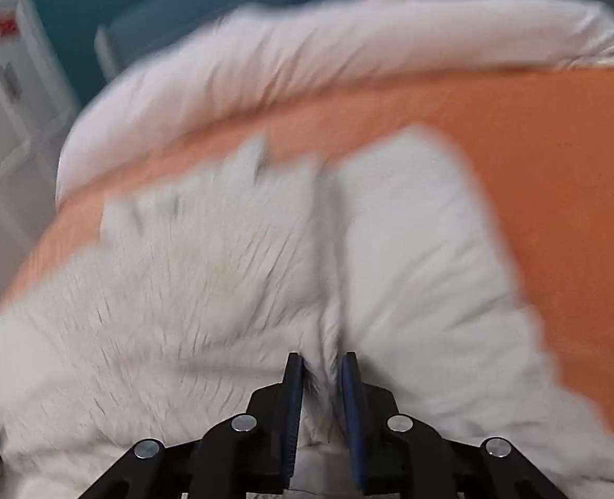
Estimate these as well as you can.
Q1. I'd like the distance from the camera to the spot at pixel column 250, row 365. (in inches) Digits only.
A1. 6.0

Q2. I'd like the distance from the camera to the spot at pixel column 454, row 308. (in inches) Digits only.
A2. 5.5

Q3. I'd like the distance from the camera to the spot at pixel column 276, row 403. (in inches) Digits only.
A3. 3.4

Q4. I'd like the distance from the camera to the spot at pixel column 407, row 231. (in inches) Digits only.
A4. 7.3

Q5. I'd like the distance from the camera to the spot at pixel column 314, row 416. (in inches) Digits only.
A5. 4.9

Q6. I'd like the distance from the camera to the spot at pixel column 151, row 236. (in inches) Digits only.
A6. 10.5

